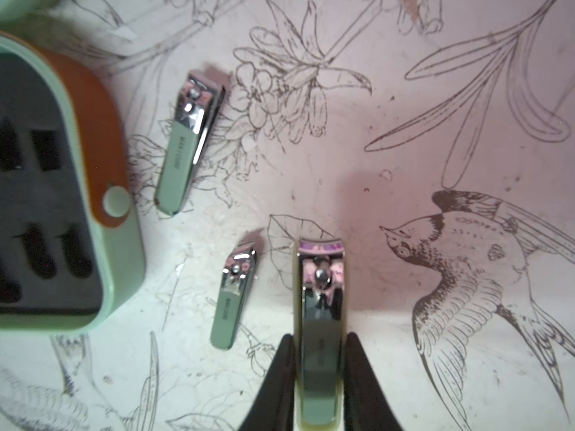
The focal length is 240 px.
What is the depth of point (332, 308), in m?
0.082
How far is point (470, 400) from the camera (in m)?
0.132
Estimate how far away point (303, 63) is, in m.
0.095
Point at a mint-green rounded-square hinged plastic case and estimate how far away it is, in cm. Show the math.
Pixel: (56, 201)
Edges: (61, 56), (61, 332)
Size in pixels = 332 - 56 = 276 px
Real size ≈ 10.6 cm
Distance from the camera = focal length × real size / size in pixels = 240 × 10.6 / 276 = 9.2 cm
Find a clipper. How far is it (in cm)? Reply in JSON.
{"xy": [200, 96], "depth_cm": 8.8}
